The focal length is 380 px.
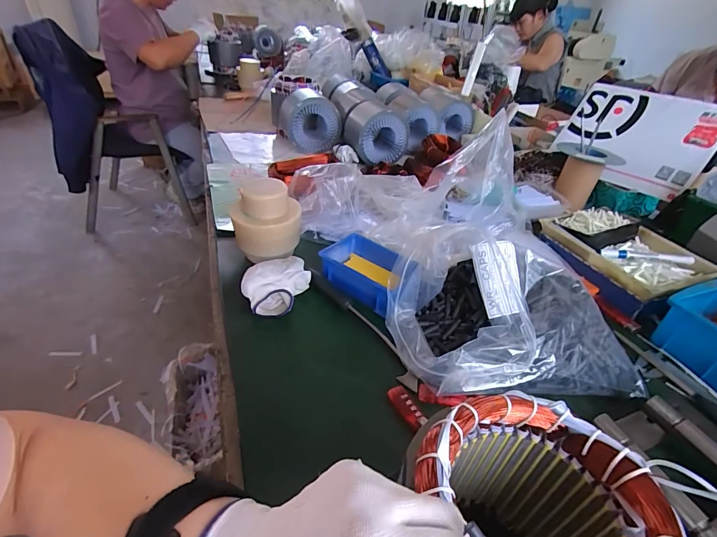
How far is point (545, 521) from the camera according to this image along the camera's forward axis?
0.25 m

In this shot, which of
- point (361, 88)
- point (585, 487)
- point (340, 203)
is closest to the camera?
point (585, 487)

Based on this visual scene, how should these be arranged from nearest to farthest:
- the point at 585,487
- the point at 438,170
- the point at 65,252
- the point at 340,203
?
the point at 585,487
the point at 438,170
the point at 340,203
the point at 65,252

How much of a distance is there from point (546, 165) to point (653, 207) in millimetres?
291

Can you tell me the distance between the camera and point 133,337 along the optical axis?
148.2 cm

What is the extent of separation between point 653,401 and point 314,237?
1.829ft

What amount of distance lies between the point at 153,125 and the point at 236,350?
1.96 metres

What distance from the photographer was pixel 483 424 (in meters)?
0.27

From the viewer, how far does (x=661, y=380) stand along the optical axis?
0.52m

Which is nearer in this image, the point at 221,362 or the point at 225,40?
the point at 221,362

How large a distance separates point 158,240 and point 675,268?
2.25m

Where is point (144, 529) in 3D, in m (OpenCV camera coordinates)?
(-0.108, 0.132, 0.191)

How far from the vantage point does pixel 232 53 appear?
2090 mm

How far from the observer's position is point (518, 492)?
0.26 m

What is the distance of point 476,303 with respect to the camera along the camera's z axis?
543 mm

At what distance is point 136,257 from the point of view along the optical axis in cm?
200.7

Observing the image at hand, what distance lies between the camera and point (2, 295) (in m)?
1.68

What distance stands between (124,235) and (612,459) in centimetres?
244.7

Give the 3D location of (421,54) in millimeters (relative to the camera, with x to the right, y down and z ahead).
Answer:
(365, -1238, 2173)

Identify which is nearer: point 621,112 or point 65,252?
point 621,112

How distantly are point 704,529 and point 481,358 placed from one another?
224 mm

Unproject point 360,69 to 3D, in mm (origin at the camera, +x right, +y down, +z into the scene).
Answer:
(10, -1136, 2148)

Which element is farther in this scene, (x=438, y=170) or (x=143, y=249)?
(x=143, y=249)
